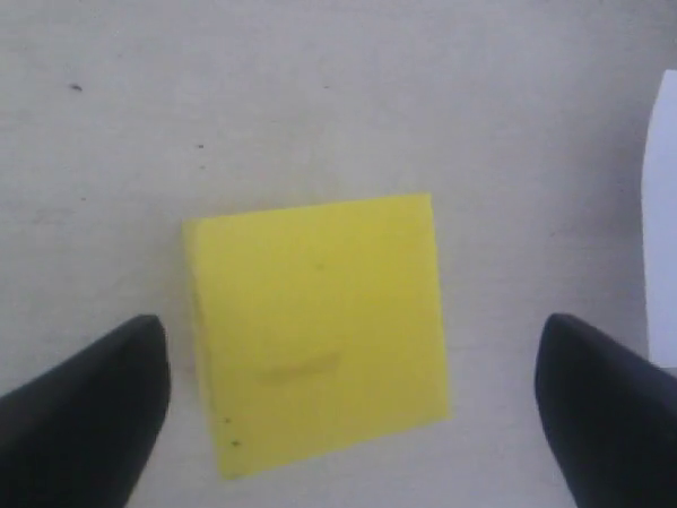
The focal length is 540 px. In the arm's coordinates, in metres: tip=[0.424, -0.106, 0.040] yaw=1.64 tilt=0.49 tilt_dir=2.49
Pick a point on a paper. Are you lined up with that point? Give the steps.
Paper: at (318, 313)
Spot straight below the gripper: (339, 366)
Gap right in the picture ≈ -0.006 m
Gap up in the picture ≈ 0.012 m
Picture right, in the arm's axes = (cos(yaw), sin(yaw)) = (cos(1.64), sin(1.64)) = (-0.069, 0.998)
Picture up, in the arm's axes = (-sin(yaw), cos(yaw)) = (-0.998, -0.069)
Move = gap right × picture right + gap up × picture up = -0.006 × (-0.069, 0.998) + 0.012 × (-0.998, -0.069) = (-0.012, -0.007) m
Target = tip + move = (0.424, -0.106) + (-0.012, -0.007) = (0.412, -0.113) m
Distance to move = √((-0.012)² + (-0.007)²) = 0.014 m
Lined up (within 0.02 m)? 0.014 < 0.02, so yes
